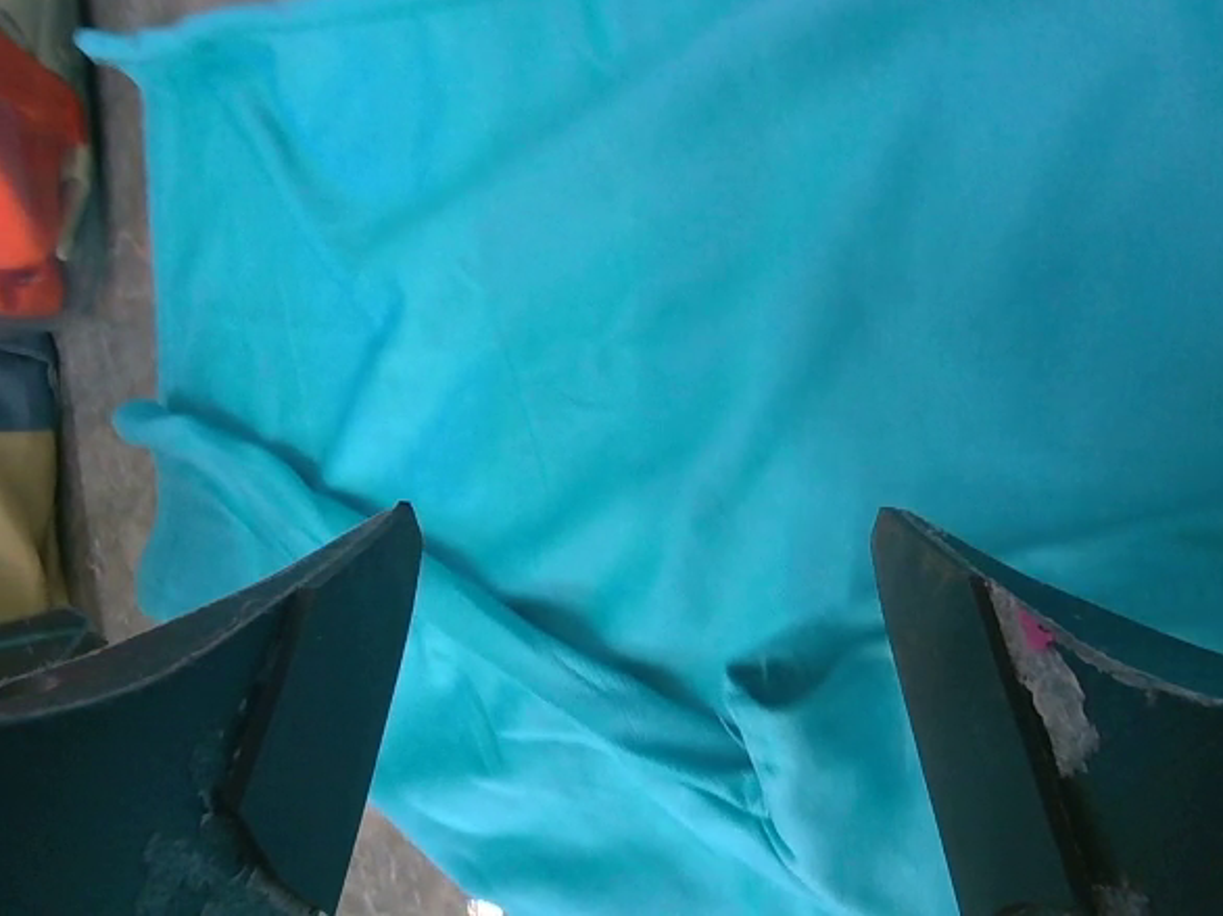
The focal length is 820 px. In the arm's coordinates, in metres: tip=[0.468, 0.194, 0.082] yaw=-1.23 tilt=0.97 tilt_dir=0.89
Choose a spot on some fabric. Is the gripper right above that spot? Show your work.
Fabric: pixel (648, 247)
Going straight down, the gripper lands at: (803, 483)
Offset right in the image ≈ -0.044 m
Offset up in the image ≈ 0.060 m
Image right, in the arm's axes = (cos(yaw), sin(yaw)) = (cos(-1.23), sin(-1.23)) = (0.334, -0.942)
Image up, in the arm's axes = (-sin(yaw), cos(yaw)) = (0.942, 0.334)
Move = offset right × image right + offset up × image up = -0.044 × (0.334, -0.942) + 0.060 × (0.942, 0.334) = (0.042, 0.061) m
Target = tip + move = (0.468, 0.194) + (0.042, 0.061) = (0.510, 0.255) m
Length of the move = √(0.042² + 0.061²) = 0.074 m
Lined up (within 0.02 m)? 0.074 ≥ 0.02, so no
